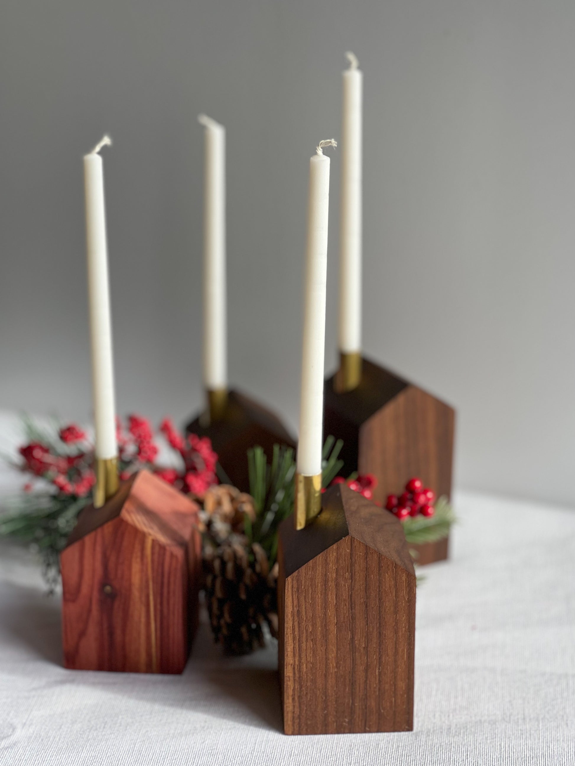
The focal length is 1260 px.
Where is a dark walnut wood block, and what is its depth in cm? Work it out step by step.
Position in the image: (347, 620)
Endpoints: (344, 486), (347, 732)
Span in pixels = √((347 − 344)² + (732 − 486)²) = 246 px
Physical span ≈ 13.9 cm
Depth = focal length × physical span / span in pixels = 1260 × 13.9 / 246 = 71.2 cm
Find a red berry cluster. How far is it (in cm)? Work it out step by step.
Position in the image: (131, 458)
Endpoints: (24, 460), (217, 456)
Span in pixels = √((217 − 24)² + (460 − 456)²) = 193 px
Physical span ≈ 13.9 cm
Depth = focal length × physical span / span in pixels = 1260 × 13.9 / 193 = 90.7 cm
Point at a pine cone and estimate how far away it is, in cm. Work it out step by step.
Position in the image: (237, 573)
Endpoints: (223, 485), (248, 652)
Span in pixels = √((248 − 223)² + (652 − 485)²) = 169 px
Physical span ≈ 10.9 cm
Depth = focal length × physical span / span in pixels = 1260 × 10.9 / 169 = 81.3 cm
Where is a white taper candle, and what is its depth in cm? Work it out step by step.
Position in the image: (313, 320)
Endpoints: (309, 474), (320, 141)
Span in pixels = √((320 − 309)² + (474 − 141)²) = 333 px
Physical span ≈ 19.0 cm
Depth = focal length × physical span / span in pixels = 1260 × 19.0 / 333 = 71.9 cm
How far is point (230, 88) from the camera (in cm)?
106.5
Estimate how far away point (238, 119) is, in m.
1.073
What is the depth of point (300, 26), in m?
1.020
